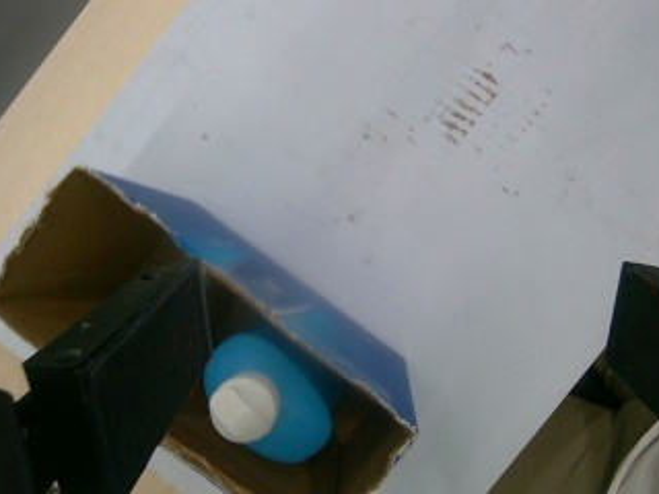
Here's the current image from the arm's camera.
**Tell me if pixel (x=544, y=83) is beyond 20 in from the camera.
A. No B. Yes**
A

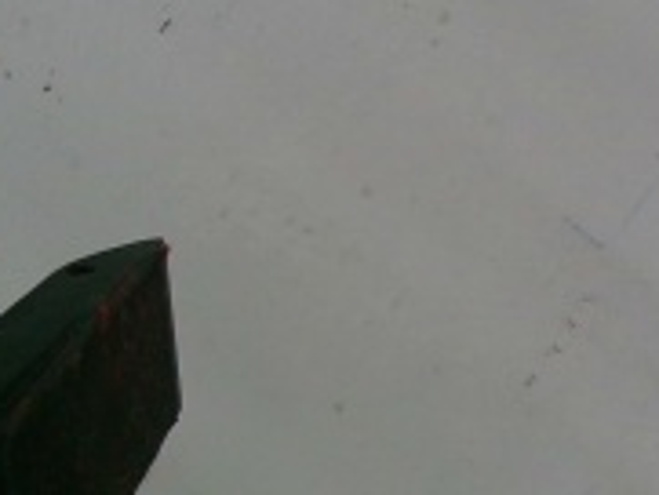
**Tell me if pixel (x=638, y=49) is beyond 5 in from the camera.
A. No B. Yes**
B

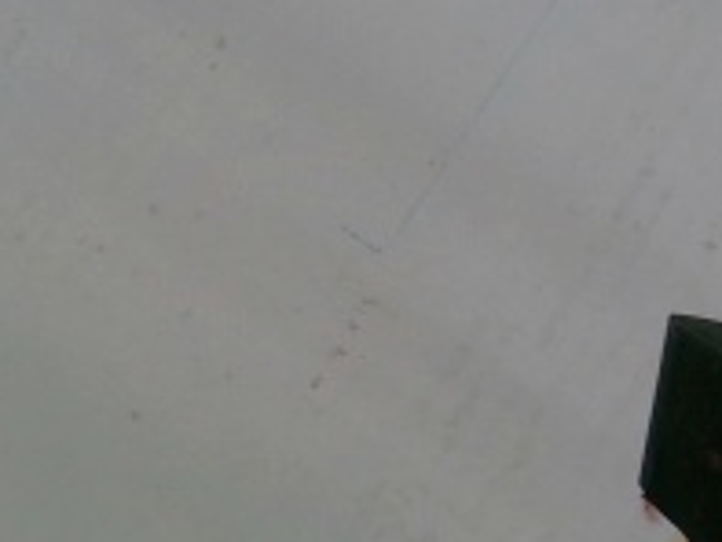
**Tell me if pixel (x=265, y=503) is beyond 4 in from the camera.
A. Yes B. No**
A

